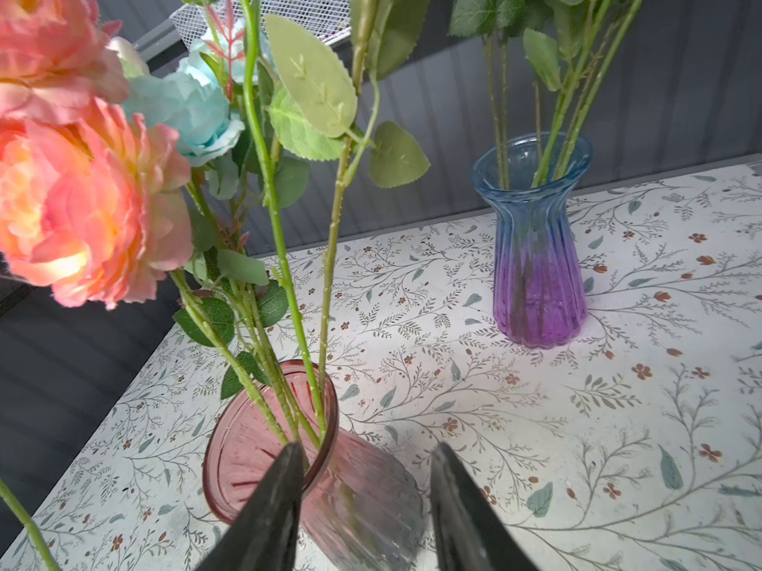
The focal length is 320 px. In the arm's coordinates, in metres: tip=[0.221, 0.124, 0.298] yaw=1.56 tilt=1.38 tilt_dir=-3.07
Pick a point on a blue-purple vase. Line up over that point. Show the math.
Blue-purple vase: at (537, 276)
Going straight down, the gripper lands: below the image
Offset right in the image ≈ 0.129 m
Offset up in the image ≈ 0.221 m
Image right, in the arm's axes = (cos(yaw), sin(yaw)) = (cos(1.56), sin(1.56)) = (0.011, 1.000)
Image up, in the arm's axes = (-sin(yaw), cos(yaw)) = (-1.000, 0.011)
Move = offset right · image right + offset up · image up = 0.129 · (0.011, 1.000) + 0.221 · (-1.000, 0.011) = (-0.220, 0.131) m
New position = tip + move = (0.221, 0.124) + (-0.220, 0.131) = (0.001, 0.255) m
Distance to move = √((-0.220)² + 0.131²) = 0.256 m
Lined up to begin with (within 0.02 m)? 0.256 ≥ 0.02, so no
